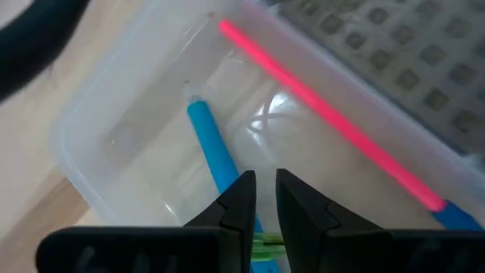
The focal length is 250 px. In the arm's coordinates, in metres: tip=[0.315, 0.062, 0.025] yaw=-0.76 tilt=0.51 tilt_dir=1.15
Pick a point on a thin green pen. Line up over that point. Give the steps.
Thin green pen: at (267, 242)
Where the gripper would land: (273, 179)
Offset right in the image ≈ -0.003 m
Offset up in the image ≈ -0.033 m
Image right, in the arm's axes = (cos(yaw), sin(yaw)) = (cos(-0.76), sin(-0.76)) = (0.725, -0.689)
Image up, in the arm's axes = (-sin(yaw), cos(yaw)) = (0.689, 0.725)
Move = offset right × image right + offset up × image up = -0.003 × (0.725, -0.689) + (-0.033) × (0.689, 0.725) = (-0.025, -0.022) m
New position = tip + move = (0.315, 0.062) + (-0.025, -0.022) = (0.290, 0.040) m
Distance to move = √((-0.025)² + (-0.022)²) = 0.033 m
Already lined up (within 0.02 m)? 0.033 ≥ 0.02, so no
